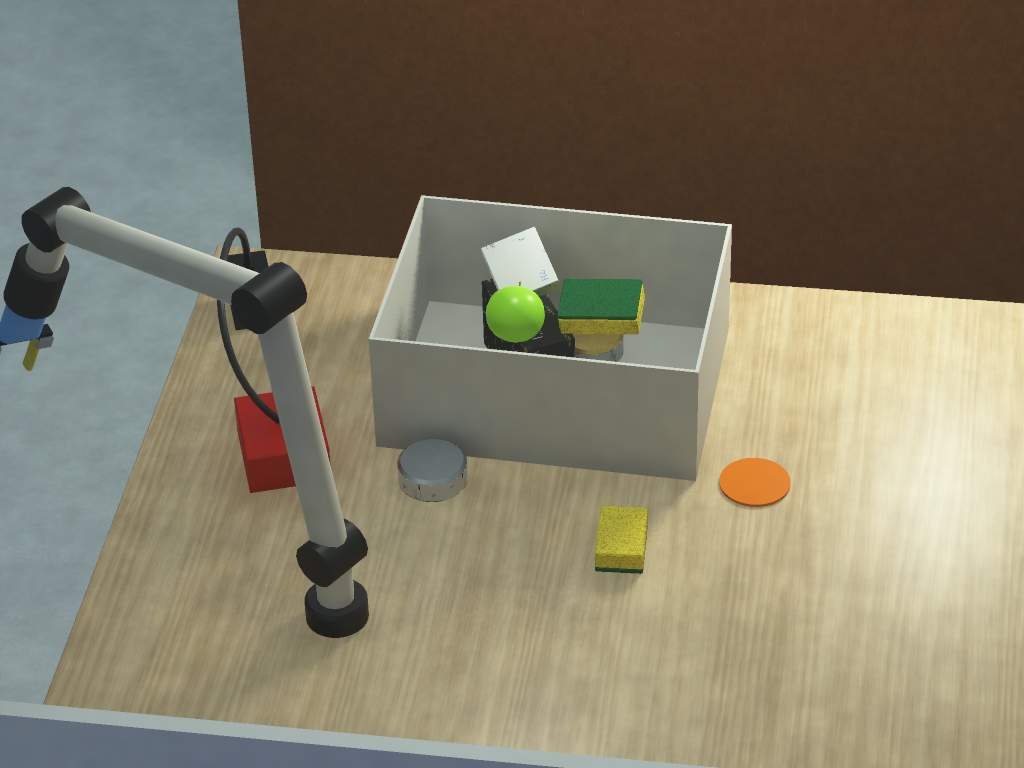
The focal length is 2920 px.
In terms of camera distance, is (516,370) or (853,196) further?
(853,196)

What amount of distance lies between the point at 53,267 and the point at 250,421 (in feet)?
1.042

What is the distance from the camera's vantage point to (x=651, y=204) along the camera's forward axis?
4.119 metres

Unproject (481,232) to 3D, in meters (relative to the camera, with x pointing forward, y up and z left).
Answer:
(3.753, 0.195, 0.039)

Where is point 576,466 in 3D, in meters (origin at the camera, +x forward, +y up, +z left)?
(3.578, -0.101, -0.079)

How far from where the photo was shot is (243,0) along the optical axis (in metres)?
4.004

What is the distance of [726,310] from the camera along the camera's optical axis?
3.724m

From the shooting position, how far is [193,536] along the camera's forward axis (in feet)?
11.479

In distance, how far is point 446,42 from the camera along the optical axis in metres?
3.998

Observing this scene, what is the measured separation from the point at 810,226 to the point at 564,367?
0.743 metres

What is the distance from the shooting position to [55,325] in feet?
17.119

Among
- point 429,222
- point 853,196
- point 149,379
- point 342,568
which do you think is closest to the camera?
point 342,568

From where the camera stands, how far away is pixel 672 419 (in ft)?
11.487

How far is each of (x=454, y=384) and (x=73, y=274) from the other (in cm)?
195.6

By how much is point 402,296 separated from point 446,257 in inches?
5.77

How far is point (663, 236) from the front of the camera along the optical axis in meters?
3.702

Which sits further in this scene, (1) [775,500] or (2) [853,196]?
(2) [853,196]
